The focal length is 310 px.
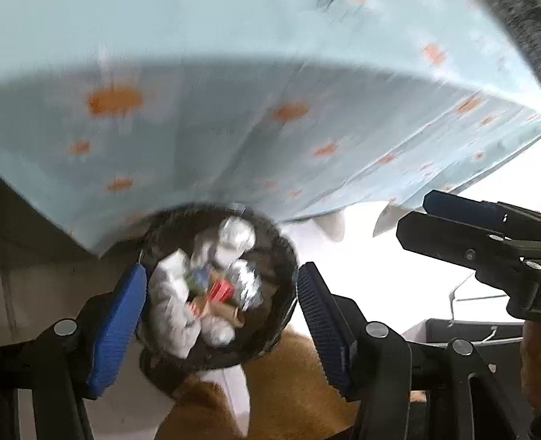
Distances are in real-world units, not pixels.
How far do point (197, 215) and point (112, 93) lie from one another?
32.8 centimetres

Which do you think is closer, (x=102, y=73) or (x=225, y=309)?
(x=102, y=73)

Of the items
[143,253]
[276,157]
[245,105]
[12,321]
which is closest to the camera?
[245,105]

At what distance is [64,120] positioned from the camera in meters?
0.117

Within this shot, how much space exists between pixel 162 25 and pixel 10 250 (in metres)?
0.945

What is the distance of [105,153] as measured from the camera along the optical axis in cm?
16.9

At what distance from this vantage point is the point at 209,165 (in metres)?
0.254

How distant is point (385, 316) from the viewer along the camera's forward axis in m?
1.202

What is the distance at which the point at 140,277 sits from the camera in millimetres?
112

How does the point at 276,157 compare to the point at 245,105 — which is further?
the point at 276,157

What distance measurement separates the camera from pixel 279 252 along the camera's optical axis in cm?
47.8

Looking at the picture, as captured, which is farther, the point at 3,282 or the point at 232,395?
the point at 232,395

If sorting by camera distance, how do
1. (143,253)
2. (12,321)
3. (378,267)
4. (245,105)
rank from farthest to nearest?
(378,267) → (12,321) → (143,253) → (245,105)

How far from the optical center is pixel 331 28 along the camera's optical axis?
0.142 metres

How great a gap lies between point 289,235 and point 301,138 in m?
0.872

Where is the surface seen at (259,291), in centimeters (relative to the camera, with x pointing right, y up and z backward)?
(-1.5, -11.7, -49.5)

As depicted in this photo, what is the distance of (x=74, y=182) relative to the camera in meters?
0.191

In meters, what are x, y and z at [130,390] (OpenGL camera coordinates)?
(-0.395, -0.526, -0.763)

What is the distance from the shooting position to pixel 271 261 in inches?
19.37

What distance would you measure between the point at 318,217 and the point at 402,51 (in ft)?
3.284

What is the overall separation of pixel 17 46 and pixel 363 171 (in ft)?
1.252

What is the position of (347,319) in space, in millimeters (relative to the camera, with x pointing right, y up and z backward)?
(24, -30, -89)

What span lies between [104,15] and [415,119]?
25.1 cm
